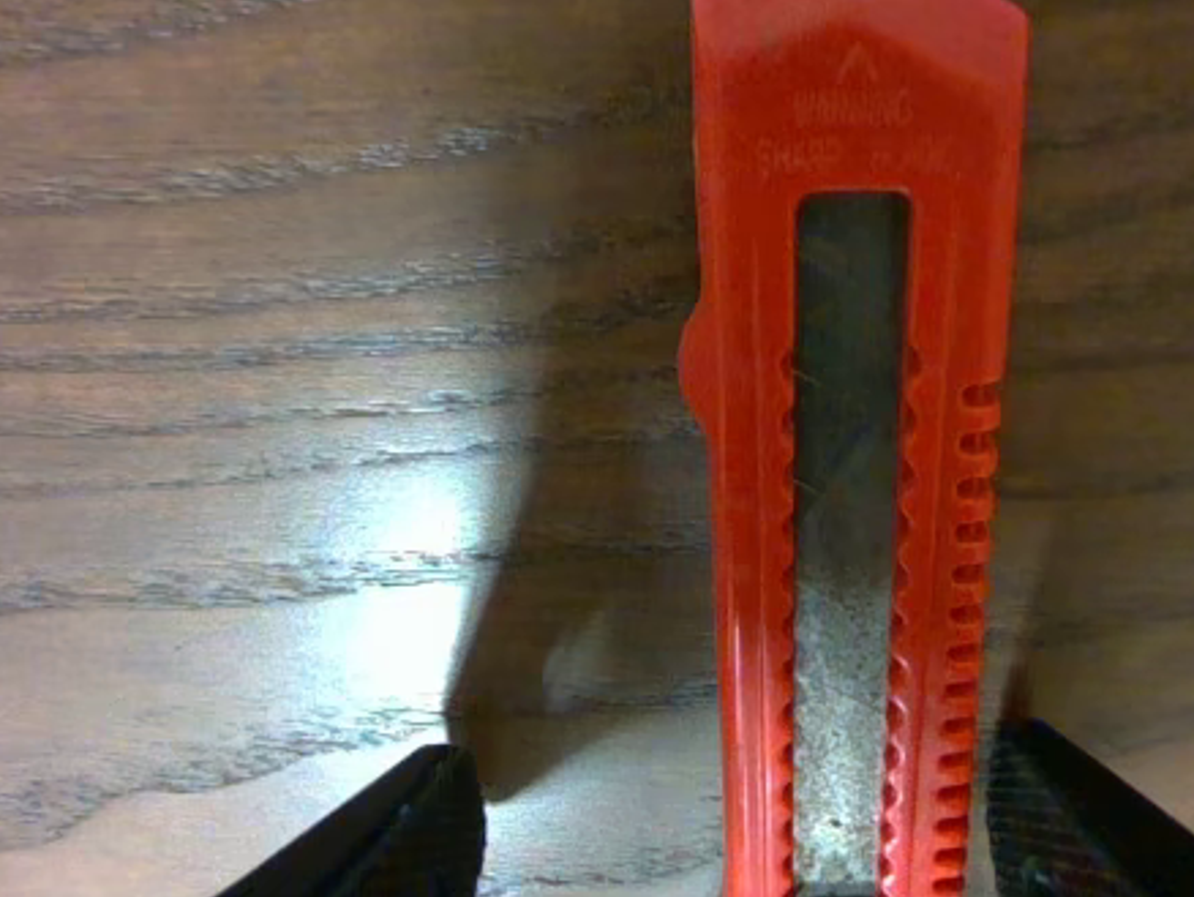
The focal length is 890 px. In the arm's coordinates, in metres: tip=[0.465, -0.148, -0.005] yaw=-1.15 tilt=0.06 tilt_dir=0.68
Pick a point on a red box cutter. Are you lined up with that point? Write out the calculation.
Red box cutter: pixel (857, 88)
Spot straight below the gripper: (729, 809)
Error right in the image ≈ 0.010 m
Error up in the image ≈ 0.070 m
Image right, in the arm's axes = (cos(yaw), sin(yaw)) = (cos(-1.15), sin(-1.15)) = (0.408, -0.913)
Image up, in the arm's axes = (-sin(yaw), cos(yaw)) = (0.913, 0.408)
Move = error right · image right + error up · image up = 0.010 · (0.408, -0.913) + 0.070 · (0.913, 0.408) = (0.068, 0.019) m
Target = tip + move = (0.465, -0.148) + (0.068, 0.019) = (0.533, -0.129) m
Length of the move = √(0.068² + 0.019²) = 0.071 m
Lined up (within 0.02 m)? 0.071 ≥ 0.02, so no
